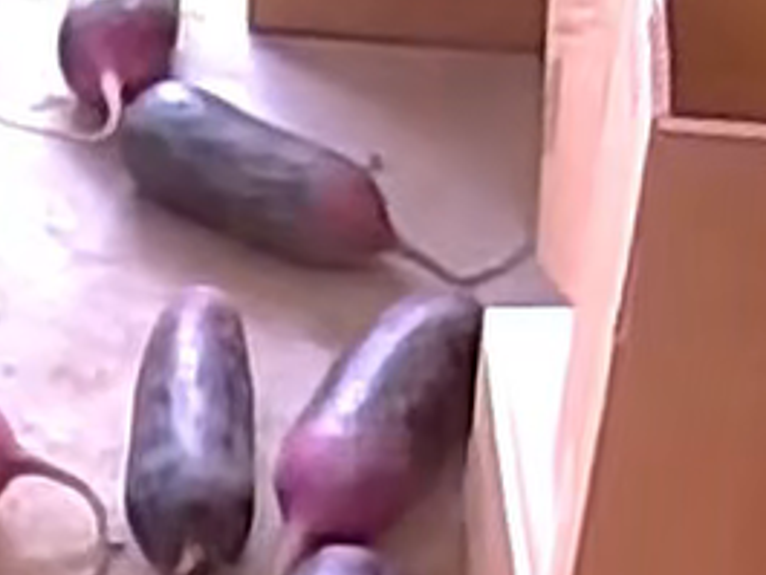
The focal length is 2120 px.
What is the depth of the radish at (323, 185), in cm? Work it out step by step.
Edge pixels: (124, 110), (495, 281)
Physical span: about 21.4 cm
Apparent span = sqrt((495 - 124)^2 + (281 - 110)^2) = 409 px
Distance = focal length * physical span / apparent span = 2120 * 21.4 / 409 = 110.9 cm
